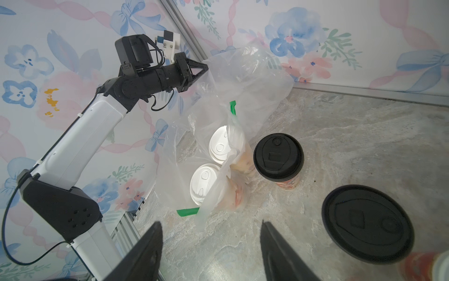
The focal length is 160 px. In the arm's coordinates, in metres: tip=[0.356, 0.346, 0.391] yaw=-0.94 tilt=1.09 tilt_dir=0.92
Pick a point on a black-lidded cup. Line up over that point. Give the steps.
Black-lidded cup: at (278, 151)
Going straight down, the gripper lands at: (290, 242)
Gap right in the picture ≈ 0.030 m (measured parallel to the ground, though from here the point appears left of the landing spot)
Gap up in the picture ≈ 0.131 m
Picture right, in the arm's axes = (cos(yaw), sin(yaw)) = (cos(-0.94), sin(-0.94)) = (0.590, -0.808)
Picture up, in the arm's axes = (-sin(yaw), cos(yaw)) = (0.808, 0.590)
Move = gap right × picture right + gap up × picture up = 0.030 × (0.590, -0.808) + 0.131 × (0.808, 0.590) = (0.124, 0.053) m
Target = tip + move = (0.356, 0.346) + (0.124, 0.053) = (0.480, 0.399) m
Distance to move = √(0.124² + 0.053²) = 0.135 m
Lined up already (within 0.02 m)? 0.135 ≥ 0.02, so no
